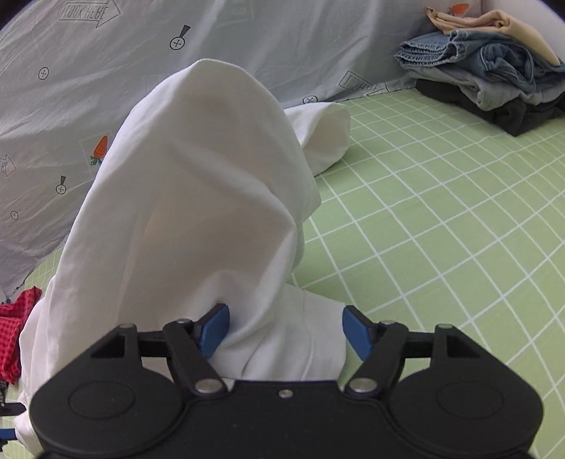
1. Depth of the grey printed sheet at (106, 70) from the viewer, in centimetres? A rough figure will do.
32 centimetres
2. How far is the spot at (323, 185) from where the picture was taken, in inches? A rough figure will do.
12 inches
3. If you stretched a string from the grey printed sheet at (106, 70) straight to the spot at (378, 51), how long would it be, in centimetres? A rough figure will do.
52 centimetres
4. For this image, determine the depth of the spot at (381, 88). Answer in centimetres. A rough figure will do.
45 centimetres
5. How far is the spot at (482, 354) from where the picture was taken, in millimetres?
61 millimetres
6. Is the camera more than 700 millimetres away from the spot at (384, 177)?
No
